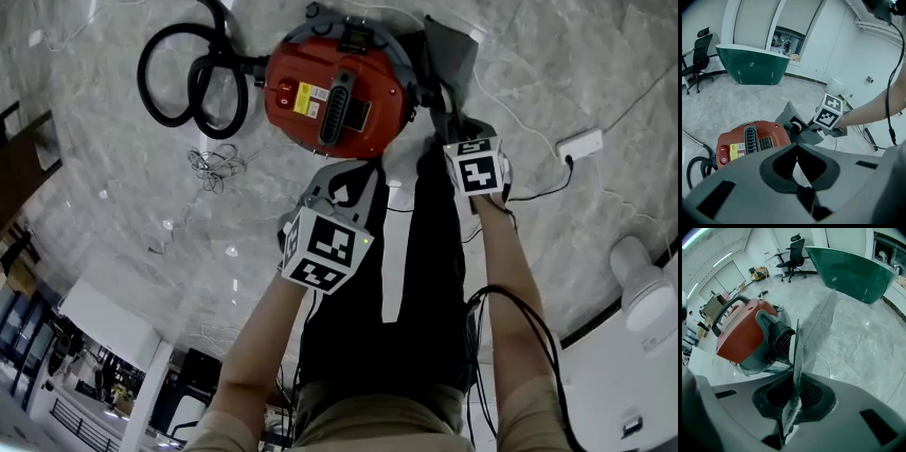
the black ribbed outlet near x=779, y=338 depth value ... 11.7 centimetres.
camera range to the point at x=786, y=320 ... 22.2 centimetres.
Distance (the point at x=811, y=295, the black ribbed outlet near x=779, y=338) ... 95.2 centimetres.
